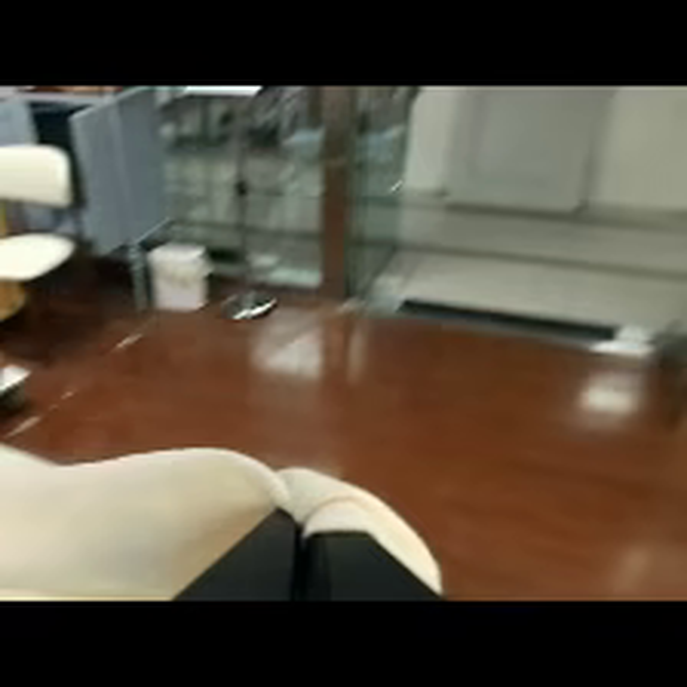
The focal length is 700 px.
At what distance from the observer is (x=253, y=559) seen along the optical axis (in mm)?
149

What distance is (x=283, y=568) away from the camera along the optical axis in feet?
0.483
